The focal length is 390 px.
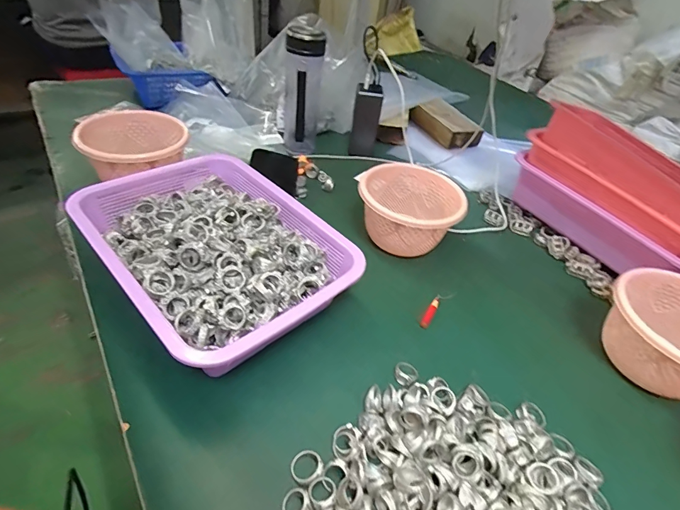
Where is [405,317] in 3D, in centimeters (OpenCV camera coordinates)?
(8.2, 7.8, 48.9)

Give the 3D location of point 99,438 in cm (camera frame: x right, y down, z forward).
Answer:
(-54.5, 41.6, 88.6)

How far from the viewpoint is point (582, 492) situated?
0.34 m

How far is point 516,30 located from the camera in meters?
1.78

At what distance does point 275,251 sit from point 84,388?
95.5cm

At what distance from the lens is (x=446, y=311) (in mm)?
497

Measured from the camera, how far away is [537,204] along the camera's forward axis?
657 millimetres

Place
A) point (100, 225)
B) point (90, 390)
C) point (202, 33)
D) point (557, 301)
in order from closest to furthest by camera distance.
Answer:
point (100, 225), point (557, 301), point (202, 33), point (90, 390)

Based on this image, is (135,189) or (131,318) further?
(135,189)

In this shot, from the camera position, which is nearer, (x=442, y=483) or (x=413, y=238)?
(x=442, y=483)

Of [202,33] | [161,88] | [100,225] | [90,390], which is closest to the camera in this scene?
[100,225]

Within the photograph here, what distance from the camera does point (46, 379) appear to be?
3.579 ft

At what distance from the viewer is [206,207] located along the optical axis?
46.9 centimetres

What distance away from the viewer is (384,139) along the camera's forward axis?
2.751ft

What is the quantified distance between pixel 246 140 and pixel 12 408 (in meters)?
0.94

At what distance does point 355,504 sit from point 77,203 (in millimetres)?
422

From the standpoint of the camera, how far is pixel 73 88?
2.657ft

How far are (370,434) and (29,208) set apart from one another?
1.71 m

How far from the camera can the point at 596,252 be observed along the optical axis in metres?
0.59

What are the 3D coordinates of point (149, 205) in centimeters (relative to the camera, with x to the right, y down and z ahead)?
(-23.7, -6.2, 48.2)

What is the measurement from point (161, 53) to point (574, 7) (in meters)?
1.71

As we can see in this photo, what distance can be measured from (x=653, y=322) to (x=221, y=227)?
0.56m
